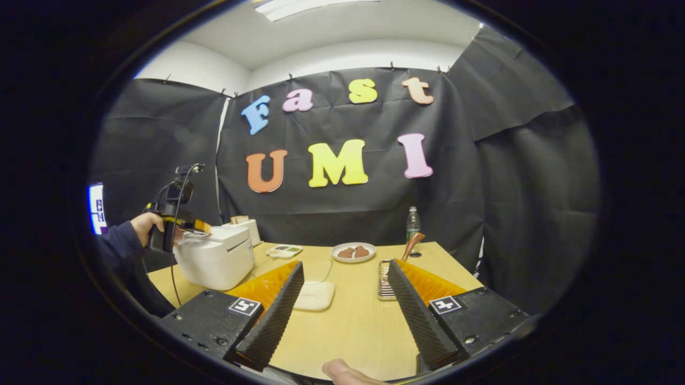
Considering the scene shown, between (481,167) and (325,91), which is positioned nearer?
(481,167)

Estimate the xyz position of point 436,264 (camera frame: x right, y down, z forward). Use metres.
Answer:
(0.338, 0.282, 0.508)

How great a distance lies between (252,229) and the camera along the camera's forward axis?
2.792 feet

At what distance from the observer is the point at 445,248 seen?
858 millimetres

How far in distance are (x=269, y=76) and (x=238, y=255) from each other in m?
1.65

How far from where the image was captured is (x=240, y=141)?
1010 mm

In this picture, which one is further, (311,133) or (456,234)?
(311,133)

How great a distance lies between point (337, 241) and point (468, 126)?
3.945 feet

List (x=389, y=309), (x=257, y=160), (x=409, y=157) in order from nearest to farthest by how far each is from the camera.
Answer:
(x=389, y=309) < (x=409, y=157) < (x=257, y=160)

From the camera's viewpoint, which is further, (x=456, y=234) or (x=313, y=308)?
(x=456, y=234)

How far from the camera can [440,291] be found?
0.08 m

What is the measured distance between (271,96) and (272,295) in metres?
1.43

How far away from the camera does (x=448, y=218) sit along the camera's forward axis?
0.85 metres

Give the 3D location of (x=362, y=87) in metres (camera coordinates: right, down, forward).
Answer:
(0.133, -0.865, 0.974)

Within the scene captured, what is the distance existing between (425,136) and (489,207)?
63.5cm

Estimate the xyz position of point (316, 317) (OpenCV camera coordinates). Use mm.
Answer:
(-62, 321, 297)

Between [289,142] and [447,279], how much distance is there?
1144 millimetres

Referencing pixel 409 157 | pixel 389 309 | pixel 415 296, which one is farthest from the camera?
pixel 409 157

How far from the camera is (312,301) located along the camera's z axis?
1.202ft

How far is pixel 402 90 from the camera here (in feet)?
3.04

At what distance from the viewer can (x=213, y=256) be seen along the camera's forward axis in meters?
0.35

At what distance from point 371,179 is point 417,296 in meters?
0.89

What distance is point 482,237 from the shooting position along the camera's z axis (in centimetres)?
79.0
